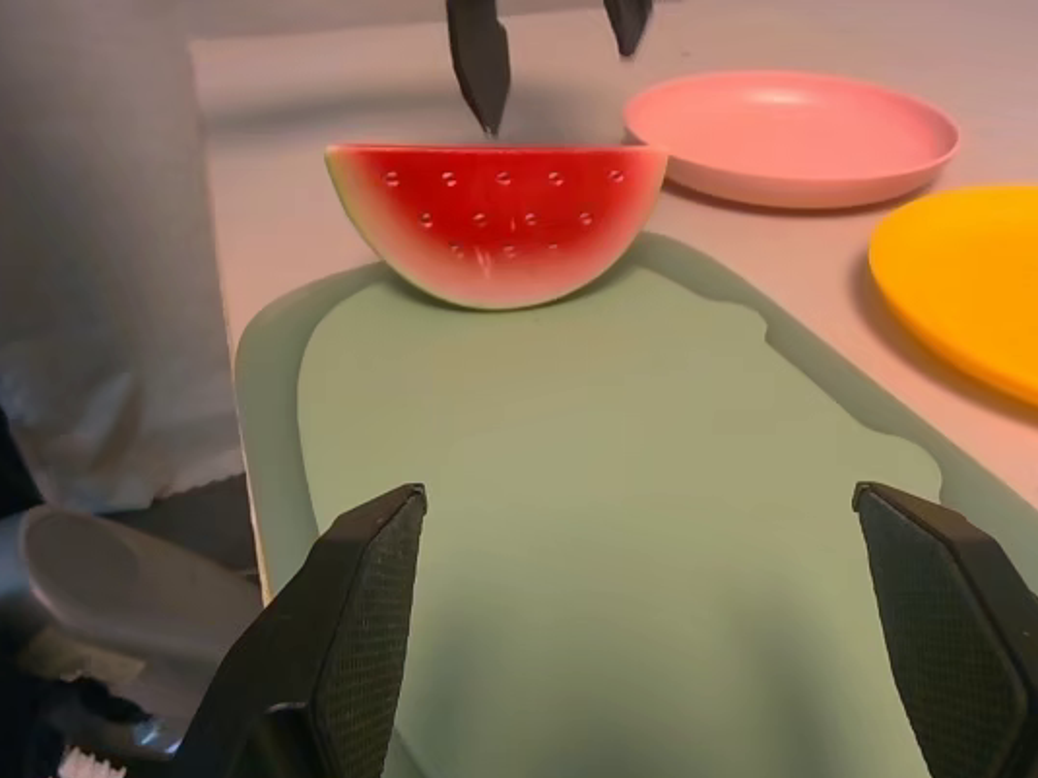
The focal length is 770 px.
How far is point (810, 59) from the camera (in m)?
0.613
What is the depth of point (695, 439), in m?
0.265
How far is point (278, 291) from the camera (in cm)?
34.8
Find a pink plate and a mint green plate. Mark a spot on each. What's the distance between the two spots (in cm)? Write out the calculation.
Pink plate: pixel (753, 136), depth ≈ 46.3 cm
Mint green plate: pixel (647, 635), depth ≈ 20.7 cm
Gap in the image plane ≈ 26.2 cm
Depth gap = 46.3 − 20.7 = 25.6 cm
Total distance = √(gap in the image plane² + depth gap²) = √(26.2² + 25.6²) = 36.6 cm
